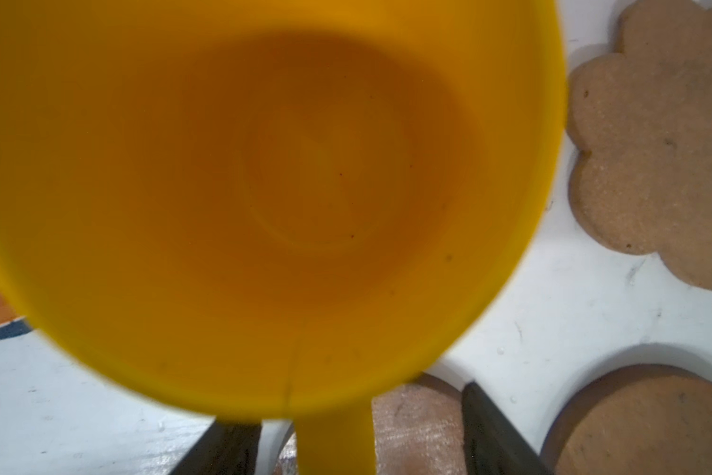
**Question:** sideways offset the bare brown coaster at pixel (654, 437) vs gripper
Reply in plain English.
**Answer:** Estimate: 13.2 cm to the right.

**Question:** Tell the distance of the fingers tips to the tan cloud-shaped coaster at pixel (692, 124). Reply in plain English.
**Answer:** 17.6 cm in a straight line.

**Question:** remaining gripper advance to the bare brown coaster at pixel (654, 437)? Reply in plain English.
**Answer:** Something like 2.6 cm.

**Question:** In the end effector's frame, what's the up/down move from the current aim to the bare brown coaster at pixel (654, 437)? Reply in plain English.
**Answer:** Nudge it 5.9 cm down.

